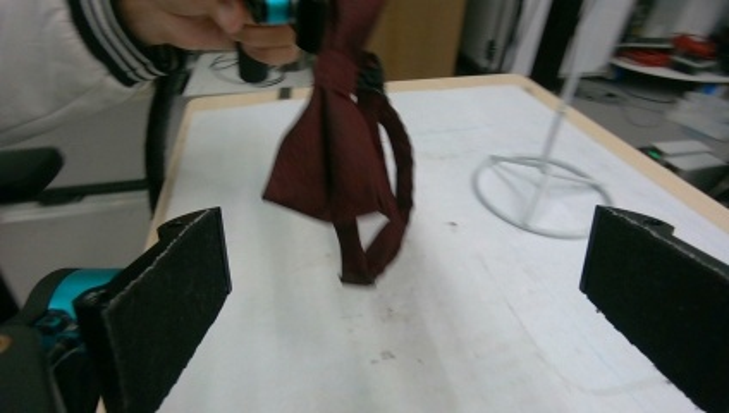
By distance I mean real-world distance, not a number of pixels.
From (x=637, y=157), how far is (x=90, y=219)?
4.939ft

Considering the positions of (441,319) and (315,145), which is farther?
(441,319)

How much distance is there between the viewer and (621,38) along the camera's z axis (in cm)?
230.0

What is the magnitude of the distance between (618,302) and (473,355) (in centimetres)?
18.7

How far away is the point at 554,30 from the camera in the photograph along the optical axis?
3.622 ft

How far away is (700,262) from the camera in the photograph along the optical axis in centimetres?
6.2

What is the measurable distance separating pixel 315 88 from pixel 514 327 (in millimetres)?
216

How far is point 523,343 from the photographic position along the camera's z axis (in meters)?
0.253

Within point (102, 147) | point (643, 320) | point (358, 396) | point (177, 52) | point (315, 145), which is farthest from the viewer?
point (102, 147)

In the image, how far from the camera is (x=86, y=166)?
1477 mm

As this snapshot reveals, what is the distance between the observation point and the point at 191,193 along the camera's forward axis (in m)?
0.380

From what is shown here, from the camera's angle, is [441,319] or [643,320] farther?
[441,319]

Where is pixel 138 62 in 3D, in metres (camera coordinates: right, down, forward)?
(-0.168, -0.106, 0.276)

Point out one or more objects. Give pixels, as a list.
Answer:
- bow tie [339,162]

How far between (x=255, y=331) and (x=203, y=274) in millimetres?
203

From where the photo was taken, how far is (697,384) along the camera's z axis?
0.209 feet

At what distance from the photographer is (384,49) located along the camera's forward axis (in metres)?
1.749

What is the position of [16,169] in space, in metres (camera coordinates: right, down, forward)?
(-0.367, -0.038, 0.391)
